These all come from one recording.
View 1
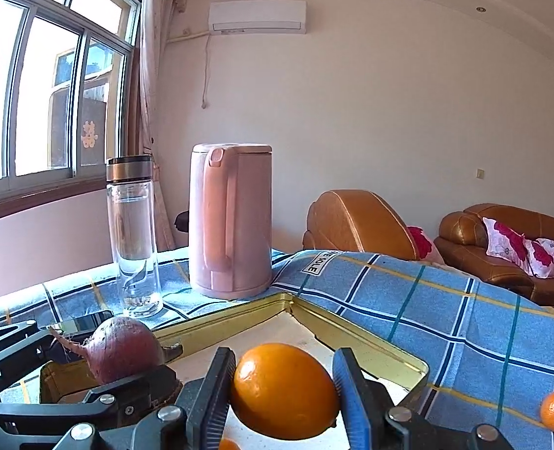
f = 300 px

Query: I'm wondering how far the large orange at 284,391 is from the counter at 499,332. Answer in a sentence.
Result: They're about 346 millimeters apart.
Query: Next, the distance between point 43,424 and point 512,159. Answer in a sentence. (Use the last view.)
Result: They're about 3436 millimeters apart.
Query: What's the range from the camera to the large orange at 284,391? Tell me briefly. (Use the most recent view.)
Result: Somewhere near 85 millimeters.
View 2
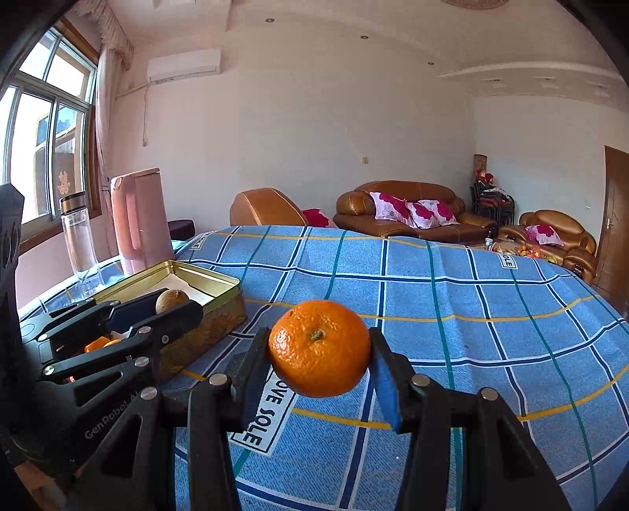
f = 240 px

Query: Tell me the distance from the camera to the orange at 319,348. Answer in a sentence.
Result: It's roughly 91 millimeters from the lens.
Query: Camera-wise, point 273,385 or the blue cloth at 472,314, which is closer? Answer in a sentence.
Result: Point 273,385 is closer.
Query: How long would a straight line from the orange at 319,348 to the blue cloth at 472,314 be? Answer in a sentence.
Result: I get 282 millimeters.
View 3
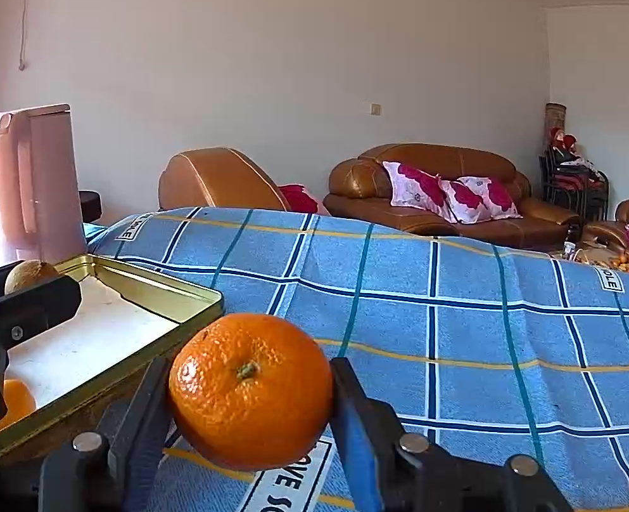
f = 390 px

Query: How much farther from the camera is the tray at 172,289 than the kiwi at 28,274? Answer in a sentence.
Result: The tray at 172,289 is farther by 198 millimeters.
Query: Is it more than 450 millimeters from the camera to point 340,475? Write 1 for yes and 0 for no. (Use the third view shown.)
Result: 0
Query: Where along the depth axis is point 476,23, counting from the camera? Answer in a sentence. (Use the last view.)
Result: The camera is 3056 millimeters from point 476,23.
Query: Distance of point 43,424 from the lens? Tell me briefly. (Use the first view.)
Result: Close to 77 millimeters.
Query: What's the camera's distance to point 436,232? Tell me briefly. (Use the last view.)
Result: 2231 millimeters.
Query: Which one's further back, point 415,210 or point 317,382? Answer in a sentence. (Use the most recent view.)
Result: Point 415,210, it's more distant.
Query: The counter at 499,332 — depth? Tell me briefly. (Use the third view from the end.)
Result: 282 millimeters from the camera.
